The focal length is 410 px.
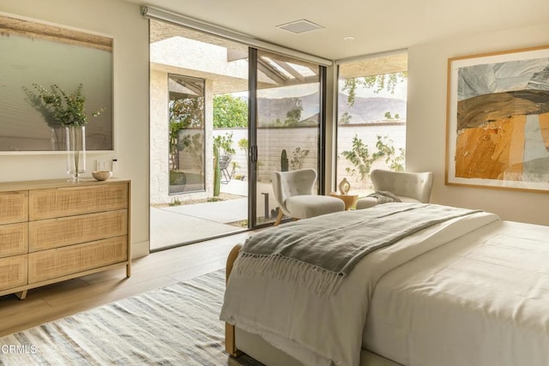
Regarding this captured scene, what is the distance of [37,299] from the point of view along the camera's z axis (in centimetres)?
302

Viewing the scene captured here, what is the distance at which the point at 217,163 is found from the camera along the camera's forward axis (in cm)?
764

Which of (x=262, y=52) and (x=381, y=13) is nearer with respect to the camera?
(x=381, y=13)

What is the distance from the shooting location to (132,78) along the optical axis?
12.9 ft

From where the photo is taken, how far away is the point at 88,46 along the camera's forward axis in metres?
3.55

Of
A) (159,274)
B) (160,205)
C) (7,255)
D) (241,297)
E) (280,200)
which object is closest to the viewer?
(241,297)

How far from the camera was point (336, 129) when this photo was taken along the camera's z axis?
657 cm

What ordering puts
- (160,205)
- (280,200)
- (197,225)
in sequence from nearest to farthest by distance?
1. (280,200)
2. (197,225)
3. (160,205)

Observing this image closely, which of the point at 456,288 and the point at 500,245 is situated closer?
the point at 456,288

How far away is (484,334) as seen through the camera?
1.37 m

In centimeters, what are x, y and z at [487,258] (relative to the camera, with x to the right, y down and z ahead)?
(103, 37, 200)

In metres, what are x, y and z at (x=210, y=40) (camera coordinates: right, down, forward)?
(-0.79, -1.76, 5.09)

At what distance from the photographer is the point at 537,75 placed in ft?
14.7

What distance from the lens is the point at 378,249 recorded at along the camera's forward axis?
6.25 feet

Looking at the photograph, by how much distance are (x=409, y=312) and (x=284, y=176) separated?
11.8 feet

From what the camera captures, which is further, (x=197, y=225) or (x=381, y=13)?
(x=197, y=225)

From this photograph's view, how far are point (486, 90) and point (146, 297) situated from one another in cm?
431

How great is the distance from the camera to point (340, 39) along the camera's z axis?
16.7 ft

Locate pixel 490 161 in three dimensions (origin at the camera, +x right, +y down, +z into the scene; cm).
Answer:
(253, -25, 482)

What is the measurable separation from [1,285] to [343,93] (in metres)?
5.16

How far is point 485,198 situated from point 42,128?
473cm

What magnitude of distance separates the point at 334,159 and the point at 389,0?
3138mm

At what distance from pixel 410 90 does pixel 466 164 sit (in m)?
1.22
